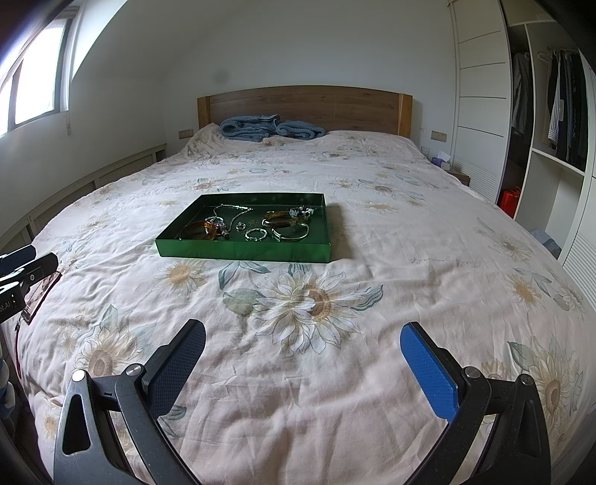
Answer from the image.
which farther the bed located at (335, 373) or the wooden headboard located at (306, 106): the wooden headboard
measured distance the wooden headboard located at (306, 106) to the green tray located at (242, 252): 1.73m
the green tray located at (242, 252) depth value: 0.34m
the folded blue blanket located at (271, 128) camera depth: 1.42m
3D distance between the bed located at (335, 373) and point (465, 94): 2.32m
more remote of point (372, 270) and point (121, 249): point (121, 249)
